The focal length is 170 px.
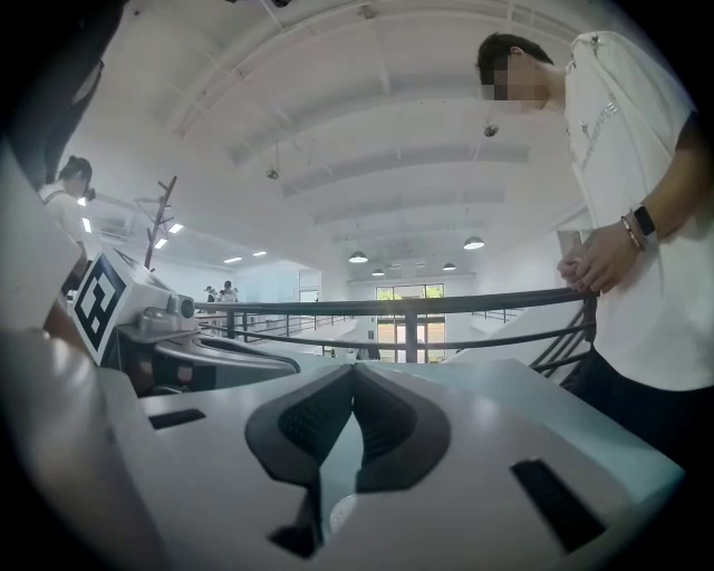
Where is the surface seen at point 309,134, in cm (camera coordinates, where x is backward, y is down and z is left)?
(-212.7, -237.3, 78.7)

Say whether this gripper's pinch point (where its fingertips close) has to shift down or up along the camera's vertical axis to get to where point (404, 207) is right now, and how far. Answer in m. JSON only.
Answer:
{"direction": "up", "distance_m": 1.945}

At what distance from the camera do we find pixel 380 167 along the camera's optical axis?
2.974 meters

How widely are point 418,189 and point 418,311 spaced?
3.693 m

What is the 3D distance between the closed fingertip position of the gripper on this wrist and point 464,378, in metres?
0.562

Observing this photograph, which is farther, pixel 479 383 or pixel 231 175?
pixel 231 175

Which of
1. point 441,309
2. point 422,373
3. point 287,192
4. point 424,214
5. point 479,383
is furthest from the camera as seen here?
point 424,214

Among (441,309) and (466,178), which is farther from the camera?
(466,178)

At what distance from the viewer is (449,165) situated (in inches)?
107.31

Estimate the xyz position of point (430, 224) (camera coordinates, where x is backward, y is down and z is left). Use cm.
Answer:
(-459.1, -169.0, -209.7)

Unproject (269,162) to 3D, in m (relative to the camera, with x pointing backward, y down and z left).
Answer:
(-2.480, -2.194, 1.631)

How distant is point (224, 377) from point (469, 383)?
59.7 centimetres

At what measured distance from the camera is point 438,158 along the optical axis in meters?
2.620

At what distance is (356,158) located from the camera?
2776 millimetres

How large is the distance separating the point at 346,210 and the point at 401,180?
1.625 m

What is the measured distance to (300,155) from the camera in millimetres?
2546

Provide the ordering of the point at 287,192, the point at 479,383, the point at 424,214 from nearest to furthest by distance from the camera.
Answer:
the point at 479,383
the point at 287,192
the point at 424,214

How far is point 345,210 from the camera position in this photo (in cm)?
426.5

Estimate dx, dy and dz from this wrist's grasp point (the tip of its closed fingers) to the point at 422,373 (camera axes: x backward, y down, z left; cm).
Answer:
(-43.4, 27.4, -23.5)

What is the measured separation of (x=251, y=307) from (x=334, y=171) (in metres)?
3.159

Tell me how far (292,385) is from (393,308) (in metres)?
0.774

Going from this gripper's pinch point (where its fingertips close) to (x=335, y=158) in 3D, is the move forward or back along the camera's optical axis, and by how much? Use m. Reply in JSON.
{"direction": "forward", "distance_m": 2.637}

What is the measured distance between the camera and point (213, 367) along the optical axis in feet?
0.248

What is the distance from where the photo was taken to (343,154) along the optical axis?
265.1 cm

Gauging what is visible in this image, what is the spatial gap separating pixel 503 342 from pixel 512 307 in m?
0.183

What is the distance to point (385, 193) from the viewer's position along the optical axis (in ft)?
12.103

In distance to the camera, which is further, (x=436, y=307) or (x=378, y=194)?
(x=378, y=194)
